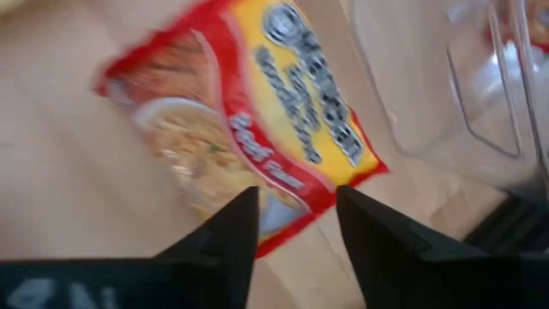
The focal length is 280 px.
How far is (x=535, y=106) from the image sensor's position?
0.962ft

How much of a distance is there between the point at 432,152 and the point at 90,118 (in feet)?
0.865

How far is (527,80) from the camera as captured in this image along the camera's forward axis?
0.283 m

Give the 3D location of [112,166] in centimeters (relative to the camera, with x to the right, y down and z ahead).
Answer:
(-9.2, 0.6, 16.1)

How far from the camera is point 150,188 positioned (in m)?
0.169

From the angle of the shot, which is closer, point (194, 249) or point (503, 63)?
point (194, 249)

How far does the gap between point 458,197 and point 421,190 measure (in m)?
0.051

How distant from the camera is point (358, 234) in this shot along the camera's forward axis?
8.7 cm

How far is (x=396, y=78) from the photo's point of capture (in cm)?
22.5

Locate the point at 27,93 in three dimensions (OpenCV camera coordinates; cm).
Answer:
(-12.6, -3.2, 14.2)

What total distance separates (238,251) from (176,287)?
34mm

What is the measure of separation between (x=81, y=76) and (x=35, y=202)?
0.237 feet

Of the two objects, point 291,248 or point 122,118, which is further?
point 291,248

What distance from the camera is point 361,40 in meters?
0.208

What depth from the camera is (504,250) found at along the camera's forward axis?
27.9cm

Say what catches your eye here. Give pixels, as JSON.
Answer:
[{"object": "beef packet", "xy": [249, 129]}]

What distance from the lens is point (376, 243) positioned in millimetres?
76

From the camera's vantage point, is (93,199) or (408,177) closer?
(93,199)
